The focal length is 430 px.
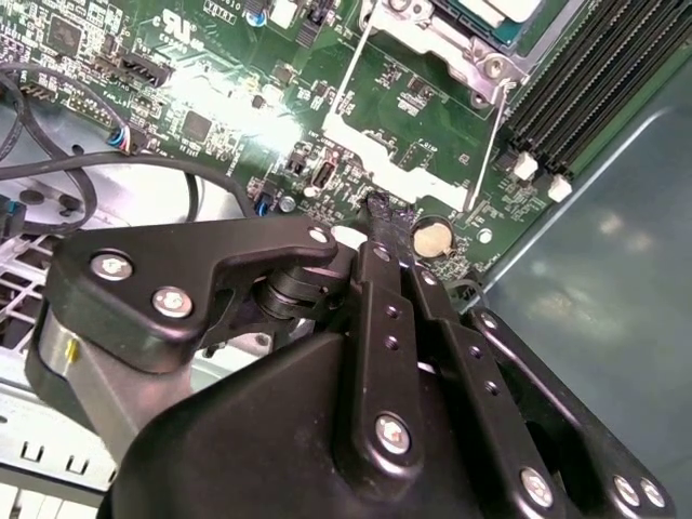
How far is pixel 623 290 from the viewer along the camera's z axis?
157mm

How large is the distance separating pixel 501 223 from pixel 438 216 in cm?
3.2

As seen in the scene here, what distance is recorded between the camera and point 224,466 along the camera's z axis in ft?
0.179

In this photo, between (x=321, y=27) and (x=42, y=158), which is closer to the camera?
(x=321, y=27)

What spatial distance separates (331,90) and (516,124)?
8.1 centimetres

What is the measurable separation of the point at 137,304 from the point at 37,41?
0.166 metres

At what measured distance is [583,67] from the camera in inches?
6.81

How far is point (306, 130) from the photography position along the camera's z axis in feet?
0.623

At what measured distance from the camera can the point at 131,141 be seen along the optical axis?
177mm

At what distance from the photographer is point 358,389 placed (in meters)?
0.069

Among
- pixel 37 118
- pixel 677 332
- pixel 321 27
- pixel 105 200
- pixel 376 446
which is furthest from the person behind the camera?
pixel 105 200

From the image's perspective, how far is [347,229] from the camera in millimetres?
141

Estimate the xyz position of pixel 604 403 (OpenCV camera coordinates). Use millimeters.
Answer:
(89, 50, 145)

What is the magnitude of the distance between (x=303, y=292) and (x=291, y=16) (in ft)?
0.335

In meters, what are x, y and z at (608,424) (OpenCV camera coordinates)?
(0.088, 0.056, 0.141)

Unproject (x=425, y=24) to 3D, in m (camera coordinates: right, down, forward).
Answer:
(0.031, -0.088, 0.161)

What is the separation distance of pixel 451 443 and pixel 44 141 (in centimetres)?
20.5

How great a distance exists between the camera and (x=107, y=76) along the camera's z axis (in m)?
0.178

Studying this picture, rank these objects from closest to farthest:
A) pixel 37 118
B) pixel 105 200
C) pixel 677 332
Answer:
pixel 677 332
pixel 37 118
pixel 105 200

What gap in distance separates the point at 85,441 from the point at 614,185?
9.86 inches

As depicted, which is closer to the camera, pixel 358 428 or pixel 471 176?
pixel 358 428

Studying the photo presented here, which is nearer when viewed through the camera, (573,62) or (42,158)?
(573,62)

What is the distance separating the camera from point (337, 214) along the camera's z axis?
21.3 cm
